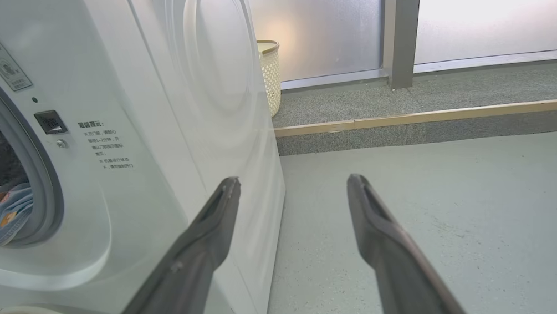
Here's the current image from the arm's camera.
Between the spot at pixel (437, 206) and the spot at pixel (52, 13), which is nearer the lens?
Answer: spot at pixel (52, 13)
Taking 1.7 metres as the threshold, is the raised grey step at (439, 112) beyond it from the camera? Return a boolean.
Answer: false
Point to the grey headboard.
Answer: not in view
